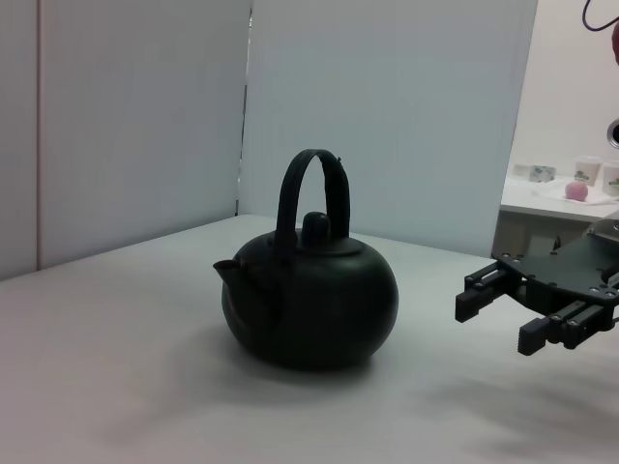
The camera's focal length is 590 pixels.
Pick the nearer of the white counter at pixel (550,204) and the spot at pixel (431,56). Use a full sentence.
Between the white counter at pixel (550,204) and the spot at pixel (431,56), the one closer to the camera is the spot at pixel (431,56).
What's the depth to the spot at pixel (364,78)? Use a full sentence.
Looking through the camera, the spot at pixel (364,78) is about 84.0 cm away.
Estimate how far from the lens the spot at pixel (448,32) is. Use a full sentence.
The range from the camera to the spot at pixel (448,32) is 78.6 cm.
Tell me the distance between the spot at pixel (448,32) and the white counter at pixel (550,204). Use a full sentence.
A straight line from the spot at pixel (448,32) to the white counter at pixel (550,204) would be 104.6 cm long.
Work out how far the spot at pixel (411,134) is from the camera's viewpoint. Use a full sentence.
The spot at pixel (411,134) lies at roughly 83.1 cm from the camera.
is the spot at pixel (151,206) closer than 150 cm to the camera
yep
